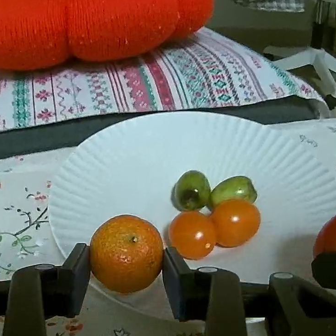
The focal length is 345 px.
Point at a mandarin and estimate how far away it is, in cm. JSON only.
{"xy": [126, 254], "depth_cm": 14.3}
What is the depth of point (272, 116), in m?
0.387
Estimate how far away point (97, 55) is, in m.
0.348
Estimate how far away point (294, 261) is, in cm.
19.6
